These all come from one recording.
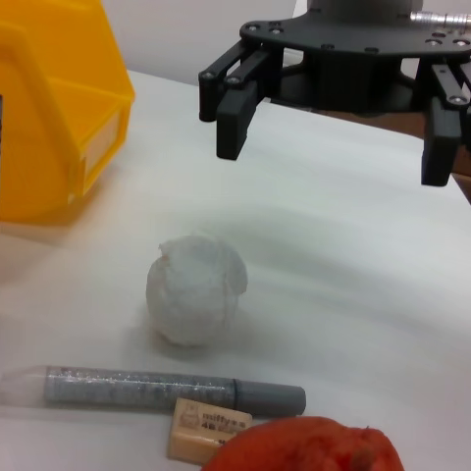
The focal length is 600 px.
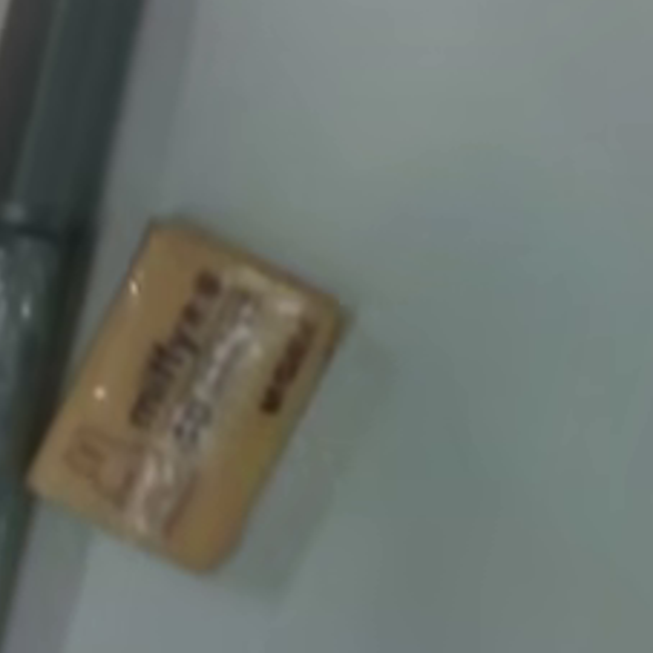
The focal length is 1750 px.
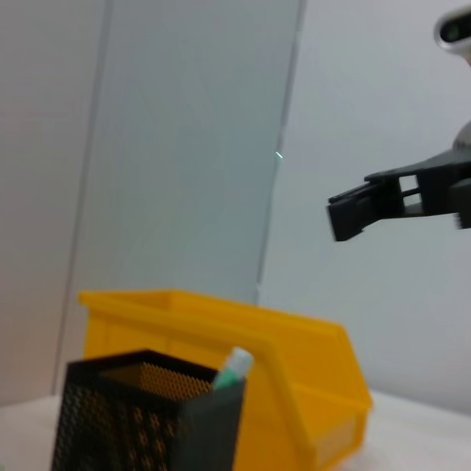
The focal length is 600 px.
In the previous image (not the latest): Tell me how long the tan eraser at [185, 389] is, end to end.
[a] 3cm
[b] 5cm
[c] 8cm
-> a
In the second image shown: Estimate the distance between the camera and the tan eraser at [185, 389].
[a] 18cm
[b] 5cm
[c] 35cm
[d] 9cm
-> a
